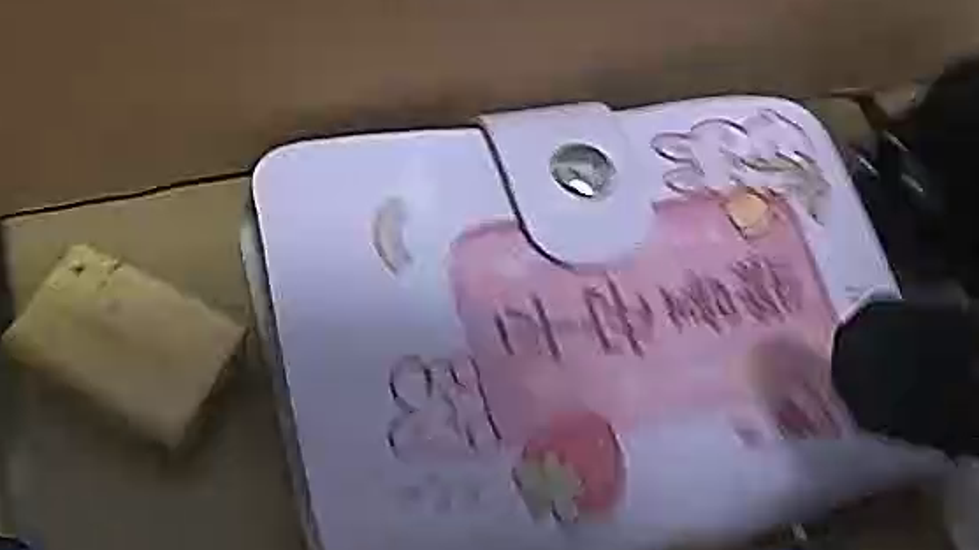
Toward which side of the image, left or right, must the open cardboard tray at 236,62 move to be horizontally centred?

Right.

which way does the open cardboard tray at 236,62 move in the image to get to the yellow block at 130,343, up or down?

Down.

Is the 0.36 inches opening of the gripper too small for the yellow block at 130,343? (yes/no)

Yes.

